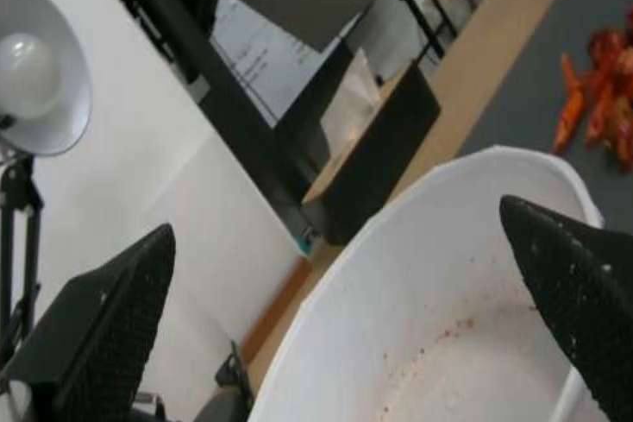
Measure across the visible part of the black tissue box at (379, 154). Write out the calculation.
Actual span: about 8.3 cm
Edge pixels: (357, 138), (403, 172)
Span in the image = sqrt((403 - 357)^2 + (172 - 138)^2) = 57 px
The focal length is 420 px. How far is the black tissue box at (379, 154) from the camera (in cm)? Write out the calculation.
Depth = focal length * actual span / span in the image = 420 * 8.3 / 57 = 61.2 cm
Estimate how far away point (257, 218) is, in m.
0.723
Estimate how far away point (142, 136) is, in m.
0.678
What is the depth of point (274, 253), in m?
0.728
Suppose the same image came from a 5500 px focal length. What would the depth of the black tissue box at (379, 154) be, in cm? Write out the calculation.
Depth = focal length * actual span / span in the image = 5500 * 8.3 / 57 = 800.9 cm
